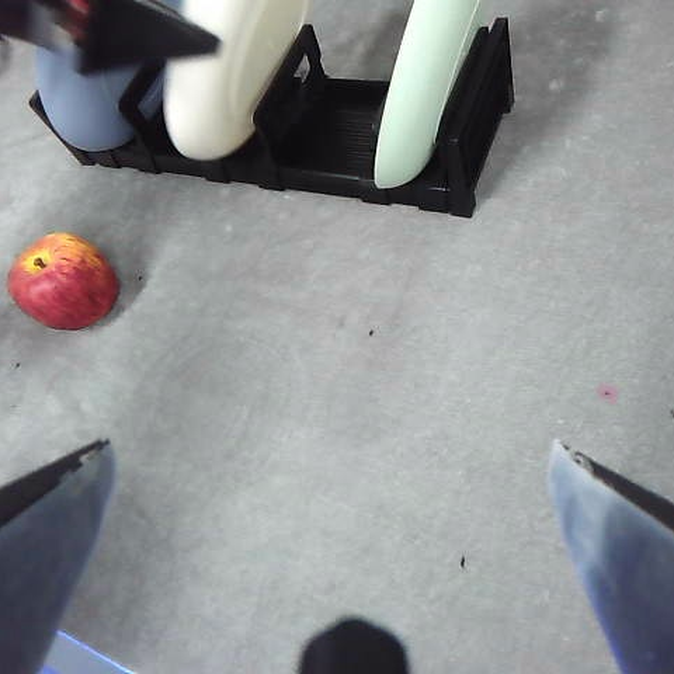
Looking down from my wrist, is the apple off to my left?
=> yep
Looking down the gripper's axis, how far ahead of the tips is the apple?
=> 34.1 centimeters
